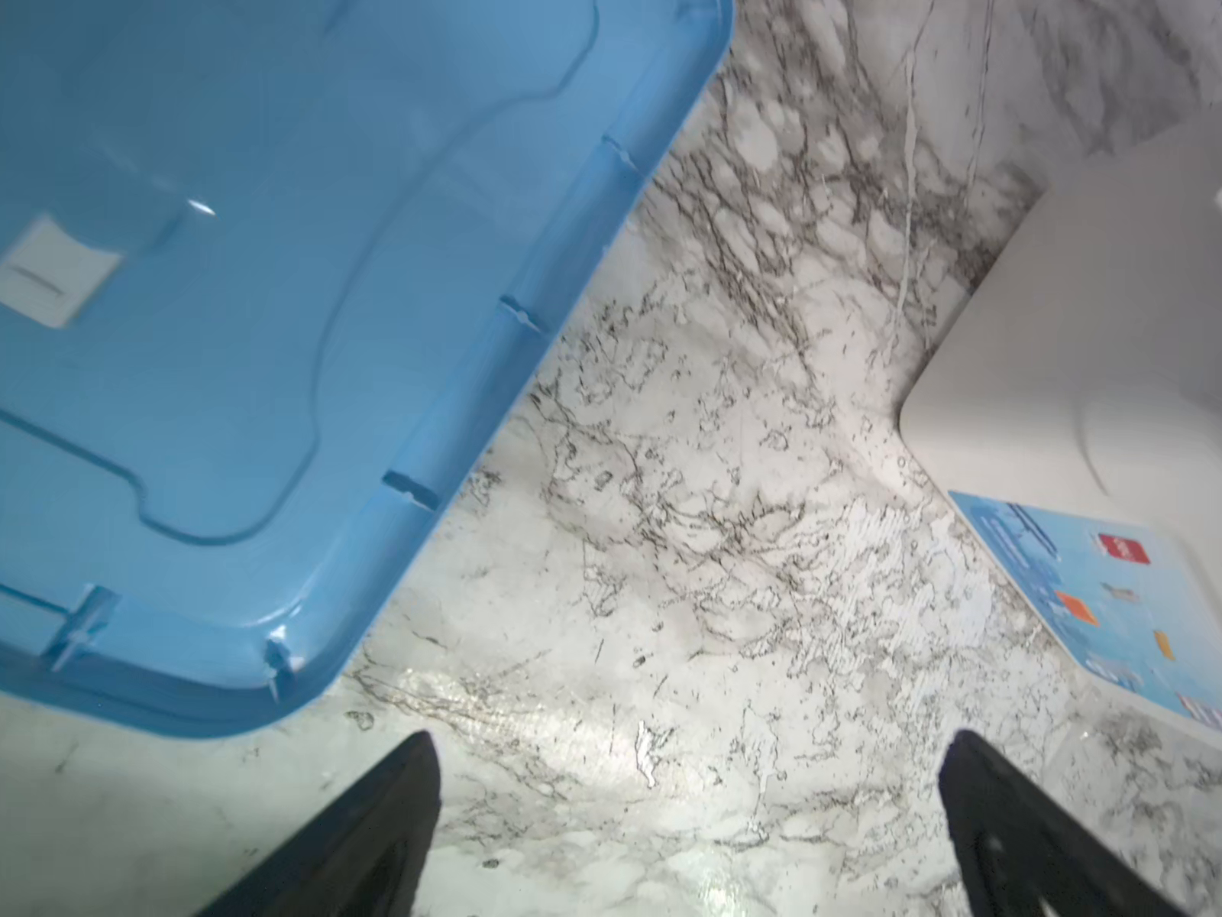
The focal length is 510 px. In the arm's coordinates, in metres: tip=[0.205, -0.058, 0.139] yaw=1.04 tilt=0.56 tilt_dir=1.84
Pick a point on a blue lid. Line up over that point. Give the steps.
Blue lid: pixel (250, 318)
Going straight down, the gripper lands at: (552, 577)
Error right in the image ≈ -0.096 m
Error up in the image ≈ 0.092 m
Image right, in the arm's axes = (cos(yaw), sin(yaw)) = (cos(1.04), sin(1.04)) = (0.506, 0.862)
Image up, in the arm's axes = (-sin(yaw), cos(yaw)) = (-0.862, 0.506)
Move = error right * image right + error up * image up = -0.096 * (0.506, 0.862) + 0.092 * (-0.862, 0.506) = (-0.128, -0.036) m
Goal = tip + move = (0.205, -0.058) + (-0.128, -0.036) = (0.077, -0.094) m
Length of the move = sqrt((-0.128)^2 + (-0.036)^2) = 0.133 m
Lined up before the move (within 0.02 m)? 0.133 >= 0.02, so no
